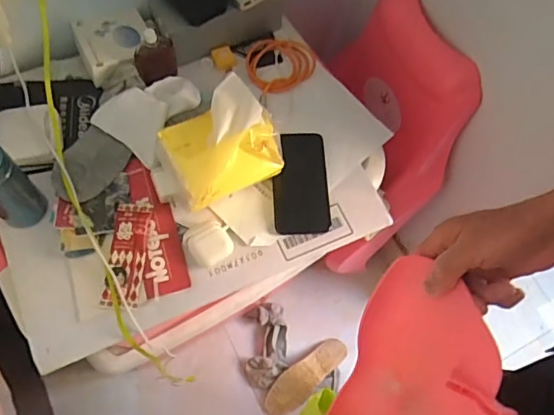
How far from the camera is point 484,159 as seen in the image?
0.847 metres

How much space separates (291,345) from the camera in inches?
46.55

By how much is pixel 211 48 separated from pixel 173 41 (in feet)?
0.214

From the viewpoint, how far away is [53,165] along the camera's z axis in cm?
66.6

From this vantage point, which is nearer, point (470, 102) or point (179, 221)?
point (179, 221)

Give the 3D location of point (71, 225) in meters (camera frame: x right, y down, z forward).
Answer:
(-0.260, 0.022, 0.643)

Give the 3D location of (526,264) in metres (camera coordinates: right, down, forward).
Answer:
(0.209, 0.047, 0.409)

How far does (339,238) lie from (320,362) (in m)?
0.592

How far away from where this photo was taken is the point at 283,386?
1136mm

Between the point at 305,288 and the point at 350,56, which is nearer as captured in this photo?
the point at 350,56

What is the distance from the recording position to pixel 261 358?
115.2 centimetres

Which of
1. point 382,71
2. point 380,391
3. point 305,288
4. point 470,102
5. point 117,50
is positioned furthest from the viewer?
point 305,288

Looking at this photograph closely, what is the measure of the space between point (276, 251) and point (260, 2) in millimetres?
368

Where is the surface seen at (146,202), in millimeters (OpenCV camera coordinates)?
(-170, -6, 659)

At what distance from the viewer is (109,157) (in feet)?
2.229

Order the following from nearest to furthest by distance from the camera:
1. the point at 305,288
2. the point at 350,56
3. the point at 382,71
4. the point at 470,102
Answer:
the point at 470,102 → the point at 382,71 → the point at 350,56 → the point at 305,288

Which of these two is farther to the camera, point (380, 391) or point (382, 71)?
point (382, 71)

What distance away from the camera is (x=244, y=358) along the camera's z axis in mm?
1187

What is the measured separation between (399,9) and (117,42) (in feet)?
1.447

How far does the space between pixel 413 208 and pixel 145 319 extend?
0.551 meters

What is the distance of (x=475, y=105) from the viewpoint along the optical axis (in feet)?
2.577

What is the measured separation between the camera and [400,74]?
33.18 inches

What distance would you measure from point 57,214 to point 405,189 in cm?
58.9
